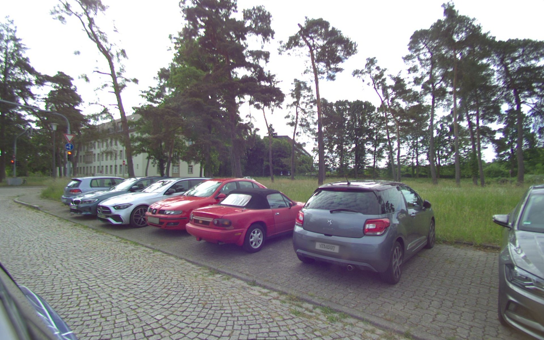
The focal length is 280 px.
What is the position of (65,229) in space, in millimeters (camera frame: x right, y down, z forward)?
(-5985, 1742, 8352)

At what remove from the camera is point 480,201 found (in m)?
10.2

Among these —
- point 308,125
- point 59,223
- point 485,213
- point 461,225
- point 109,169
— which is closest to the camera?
point 461,225

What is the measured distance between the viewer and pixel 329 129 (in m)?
57.1

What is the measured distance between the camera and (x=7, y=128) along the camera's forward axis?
43903 mm

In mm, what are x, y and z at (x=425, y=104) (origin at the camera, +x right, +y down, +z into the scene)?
(21730, -8562, 38894)

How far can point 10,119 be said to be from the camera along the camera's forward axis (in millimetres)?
43773

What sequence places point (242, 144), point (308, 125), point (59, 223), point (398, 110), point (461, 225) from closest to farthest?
1. point (461, 225)
2. point (59, 223)
3. point (242, 144)
4. point (398, 110)
5. point (308, 125)

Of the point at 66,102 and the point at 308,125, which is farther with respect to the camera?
the point at 308,125

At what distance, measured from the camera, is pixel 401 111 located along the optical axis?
49674 millimetres

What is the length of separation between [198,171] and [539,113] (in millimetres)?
65701

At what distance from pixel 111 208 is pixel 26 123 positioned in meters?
43.4

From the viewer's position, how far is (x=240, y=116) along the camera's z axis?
30.3m

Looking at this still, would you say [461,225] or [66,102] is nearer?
[461,225]

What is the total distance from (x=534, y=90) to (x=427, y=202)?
131 feet

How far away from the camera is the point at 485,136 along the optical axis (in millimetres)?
42682

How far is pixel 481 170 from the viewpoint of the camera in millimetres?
36914

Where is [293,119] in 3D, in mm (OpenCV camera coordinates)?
(5328, -10151, 59450)

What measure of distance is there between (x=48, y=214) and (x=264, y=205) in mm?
10660

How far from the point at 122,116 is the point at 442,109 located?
40283mm

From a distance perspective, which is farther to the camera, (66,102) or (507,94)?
(66,102)

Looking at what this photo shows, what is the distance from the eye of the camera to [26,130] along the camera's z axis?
129 feet

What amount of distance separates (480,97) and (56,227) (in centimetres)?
4468
